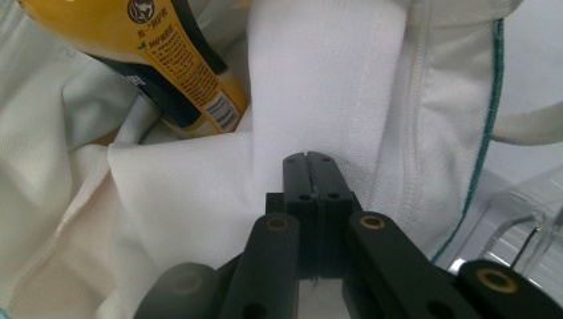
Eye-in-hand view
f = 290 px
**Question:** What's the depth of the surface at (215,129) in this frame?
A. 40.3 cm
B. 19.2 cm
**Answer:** B.

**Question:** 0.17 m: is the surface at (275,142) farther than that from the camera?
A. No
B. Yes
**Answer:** A.

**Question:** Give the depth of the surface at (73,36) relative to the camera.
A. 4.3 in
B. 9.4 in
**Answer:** A.

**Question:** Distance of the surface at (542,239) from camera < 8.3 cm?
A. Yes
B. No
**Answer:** B.

